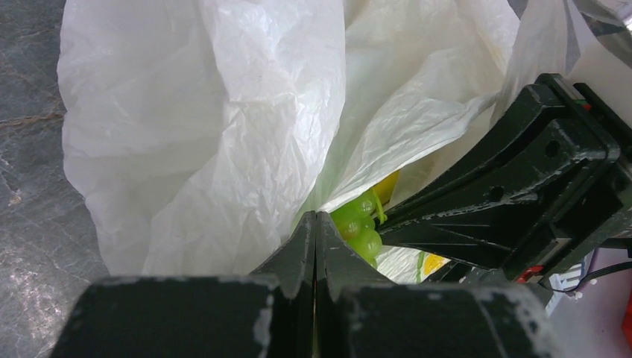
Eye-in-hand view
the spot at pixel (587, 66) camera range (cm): 14.4
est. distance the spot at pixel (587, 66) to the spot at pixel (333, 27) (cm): 11.6
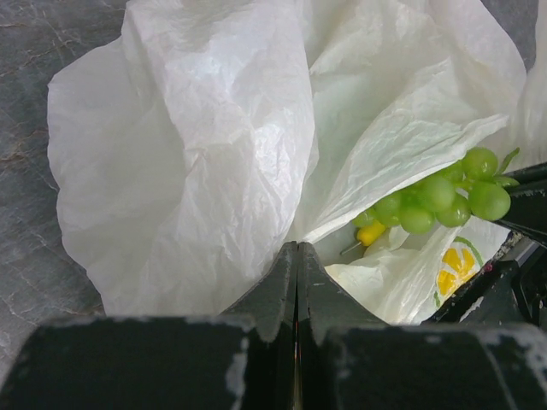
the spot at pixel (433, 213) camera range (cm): 19.2
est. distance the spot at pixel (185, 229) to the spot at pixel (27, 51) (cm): 13.7
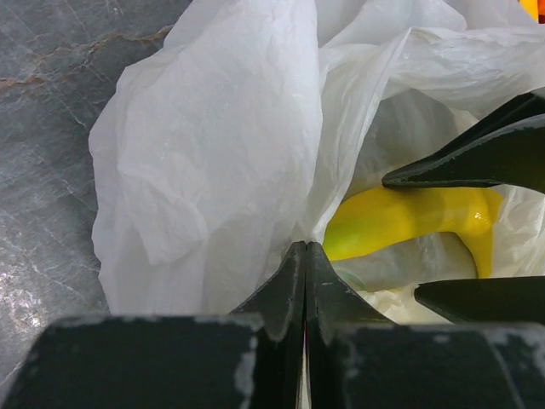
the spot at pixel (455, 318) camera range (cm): 16.5
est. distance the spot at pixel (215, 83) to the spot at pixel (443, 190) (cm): 13.9
